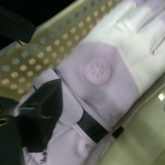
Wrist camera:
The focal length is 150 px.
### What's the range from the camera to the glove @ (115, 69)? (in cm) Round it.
16 cm

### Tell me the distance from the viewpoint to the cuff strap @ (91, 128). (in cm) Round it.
14 cm

